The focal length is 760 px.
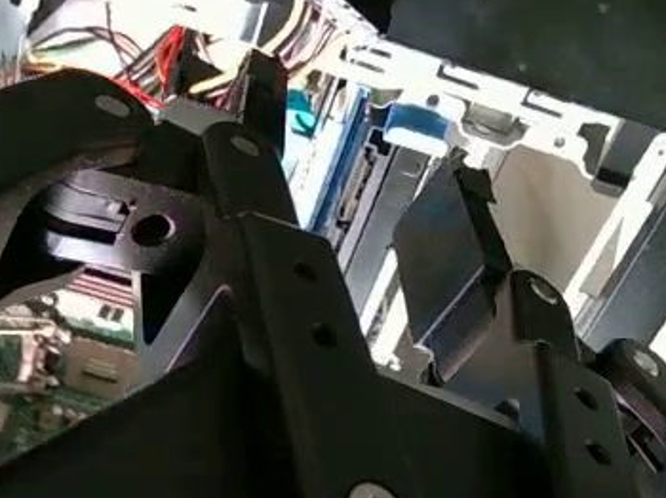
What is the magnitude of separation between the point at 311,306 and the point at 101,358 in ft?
1.210

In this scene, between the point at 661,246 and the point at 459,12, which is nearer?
the point at 459,12

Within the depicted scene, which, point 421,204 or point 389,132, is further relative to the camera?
point 389,132

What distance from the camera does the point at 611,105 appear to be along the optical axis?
177 millimetres

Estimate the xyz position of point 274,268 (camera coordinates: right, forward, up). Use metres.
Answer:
(-0.007, 0.085, -0.002)

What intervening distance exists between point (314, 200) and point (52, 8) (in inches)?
7.33

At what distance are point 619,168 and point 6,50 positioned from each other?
231 mm

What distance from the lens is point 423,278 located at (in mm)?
143

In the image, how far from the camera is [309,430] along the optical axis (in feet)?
0.225

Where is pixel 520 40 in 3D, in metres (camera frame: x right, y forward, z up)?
(0.043, 0.169, 0.048)

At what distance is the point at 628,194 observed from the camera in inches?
7.77

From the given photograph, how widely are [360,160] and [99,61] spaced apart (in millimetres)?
172

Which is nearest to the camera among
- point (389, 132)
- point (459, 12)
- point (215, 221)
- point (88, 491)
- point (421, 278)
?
point (88, 491)

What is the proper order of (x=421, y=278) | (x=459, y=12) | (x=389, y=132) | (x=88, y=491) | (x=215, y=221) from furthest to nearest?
(x=389, y=132) → (x=459, y=12) → (x=421, y=278) → (x=215, y=221) → (x=88, y=491)

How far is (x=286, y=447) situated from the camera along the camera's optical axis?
0.068m

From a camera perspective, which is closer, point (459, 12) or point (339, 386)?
point (339, 386)

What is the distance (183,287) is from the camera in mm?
113

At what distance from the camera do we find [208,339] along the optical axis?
0.093 m

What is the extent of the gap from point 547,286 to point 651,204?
0.088 meters

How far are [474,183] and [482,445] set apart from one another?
7.1cm

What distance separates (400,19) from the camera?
0.549ft

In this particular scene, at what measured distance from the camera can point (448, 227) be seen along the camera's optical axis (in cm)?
14.3

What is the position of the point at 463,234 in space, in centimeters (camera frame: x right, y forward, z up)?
(2.4, 13.7, 0.3)
